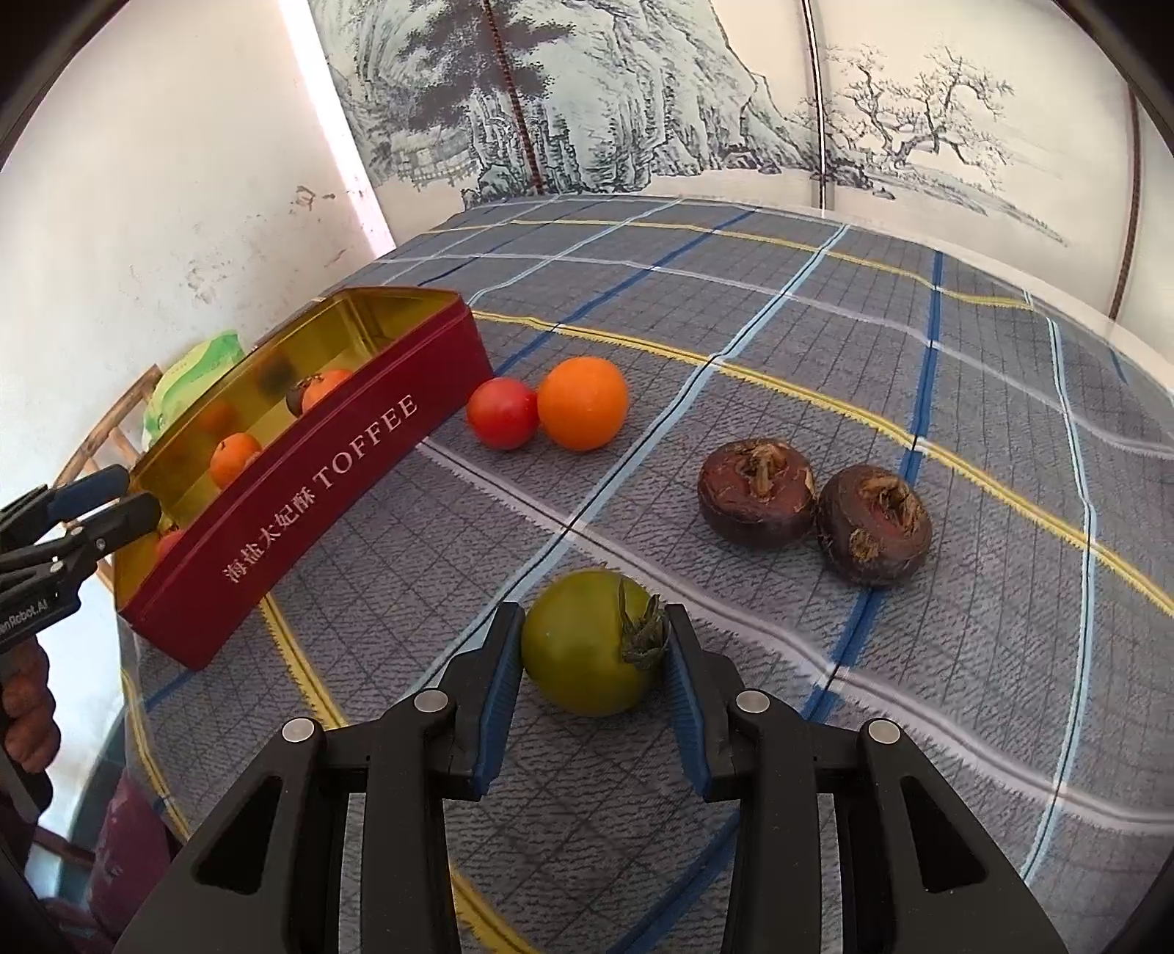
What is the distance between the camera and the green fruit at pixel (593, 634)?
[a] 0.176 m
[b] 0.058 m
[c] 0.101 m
c
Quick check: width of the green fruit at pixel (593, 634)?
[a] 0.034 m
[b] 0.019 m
a
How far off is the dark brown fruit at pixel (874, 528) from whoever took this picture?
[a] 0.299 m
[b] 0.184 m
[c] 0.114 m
c
